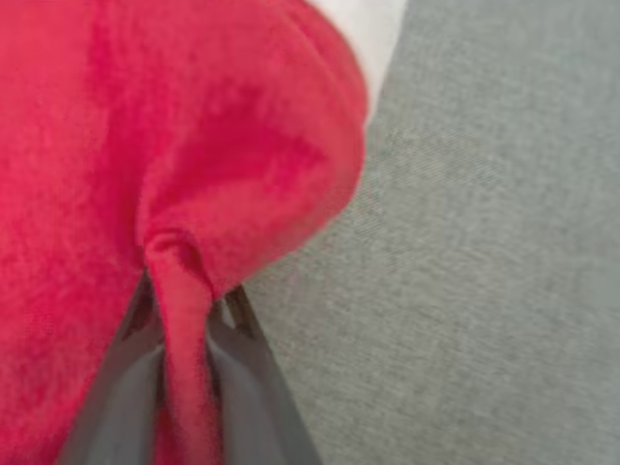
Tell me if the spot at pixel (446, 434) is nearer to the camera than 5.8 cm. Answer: No
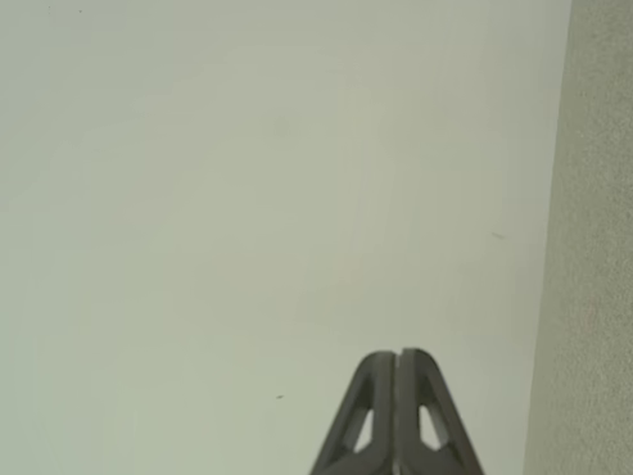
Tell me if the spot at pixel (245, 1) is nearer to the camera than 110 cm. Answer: Yes
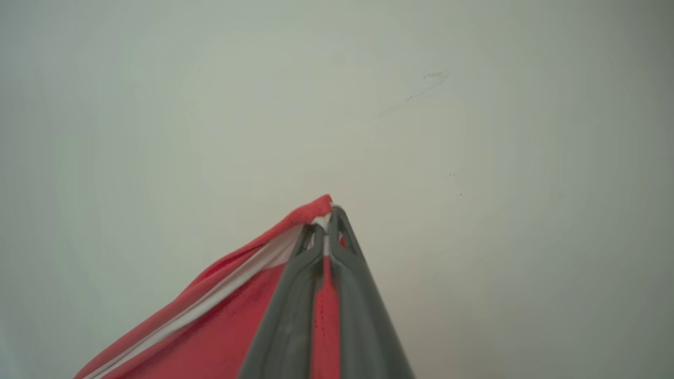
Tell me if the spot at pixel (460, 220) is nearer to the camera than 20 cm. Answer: No
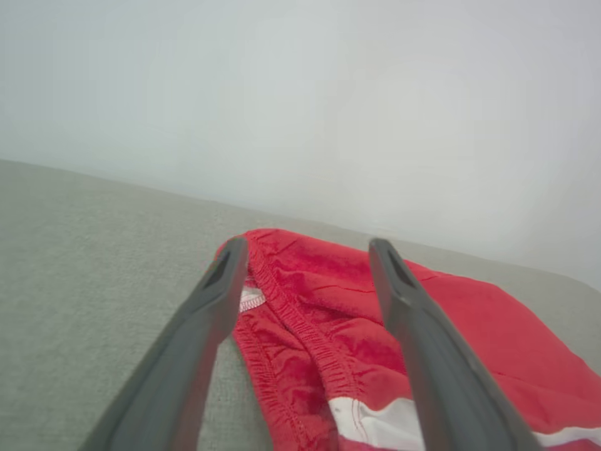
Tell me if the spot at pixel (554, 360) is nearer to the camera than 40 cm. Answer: Yes
